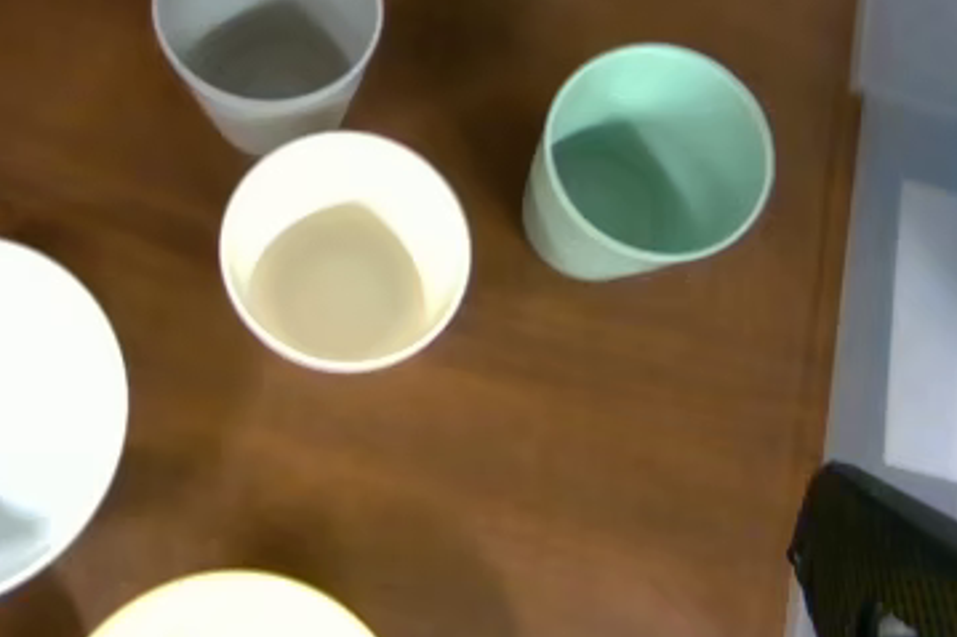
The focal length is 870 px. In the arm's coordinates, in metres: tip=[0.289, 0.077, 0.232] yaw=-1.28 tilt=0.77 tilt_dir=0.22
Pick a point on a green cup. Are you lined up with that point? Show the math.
Green cup: at (649, 182)
Where the gripper would land if lowered straight down: (344, 493)
Gap right in the picture ≈ 0.124 m
Gap up in the picture ≈ 0.125 m
Picture right, in the arm's axes = (cos(yaw), sin(yaw)) = (cos(-1.28), sin(-1.28)) = (0.287, -0.958)
Picture up, in the arm's axes = (-sin(yaw), cos(yaw)) = (0.958, 0.287)
Move = gap right * picture right + gap up * picture up = 0.124 * (0.287, -0.958) + 0.125 * (0.958, 0.287) = (0.155, -0.083) m
Target = tip + move = (0.289, 0.077) + (0.155, -0.083) = (0.444, -0.006) m
Length of the move = sqrt(0.155^2 + (-0.083)^2) = 0.176 m
Lined up (within 0.02 m)? 0.176 >= 0.02, so no
